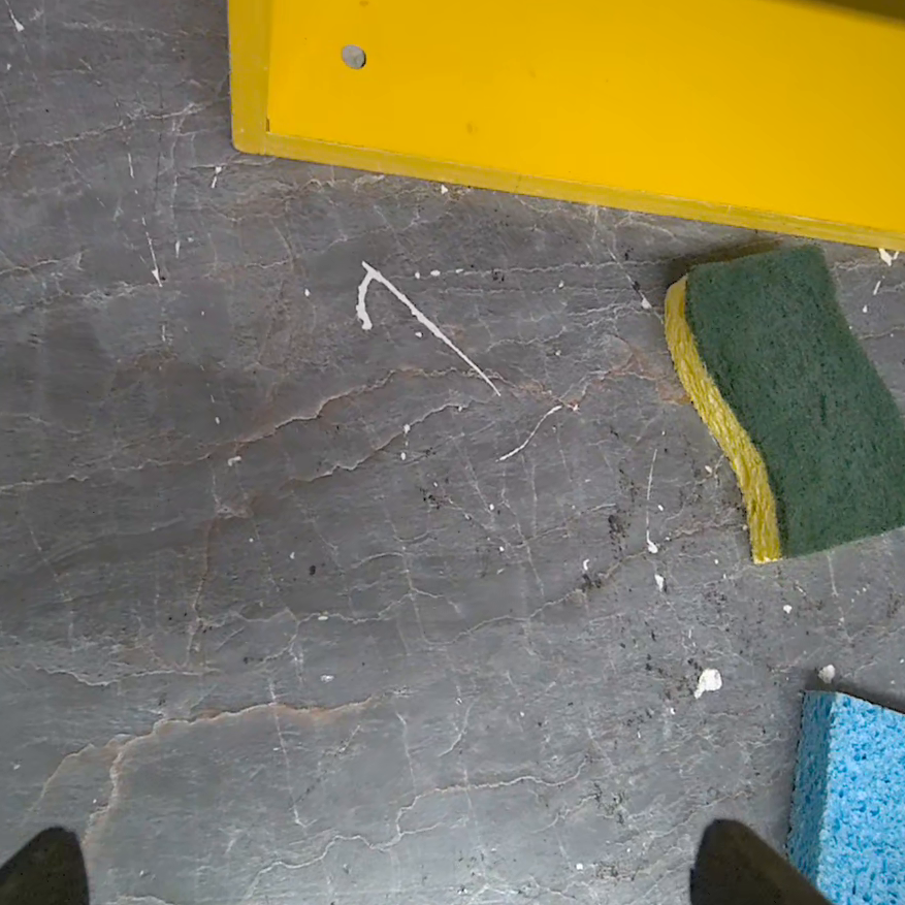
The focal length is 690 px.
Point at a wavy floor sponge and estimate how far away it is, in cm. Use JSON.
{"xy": [782, 384], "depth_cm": 26.4}
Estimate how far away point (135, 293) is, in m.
0.247
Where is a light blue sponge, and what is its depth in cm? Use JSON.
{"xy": [900, 787], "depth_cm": 25.0}
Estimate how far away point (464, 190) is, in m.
0.280
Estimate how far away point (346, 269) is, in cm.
26.3
